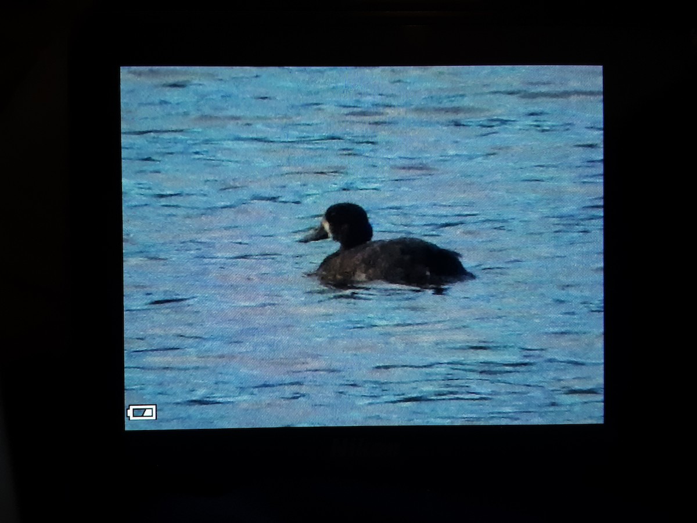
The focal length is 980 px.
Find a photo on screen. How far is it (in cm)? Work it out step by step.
Location: (385, 302)
Edges: (124, 250), (602, 243)
Apparent span = sqrt((602 - 124)**2 + (250 - 243)**2) = 478 px
Real span ~ 6.1 cm
Depth = focal length * real span / apparent span = 980 * 6.1 / 478 = 12.5 cm
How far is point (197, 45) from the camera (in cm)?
12.5
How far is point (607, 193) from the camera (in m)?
0.126
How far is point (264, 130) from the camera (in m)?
0.125
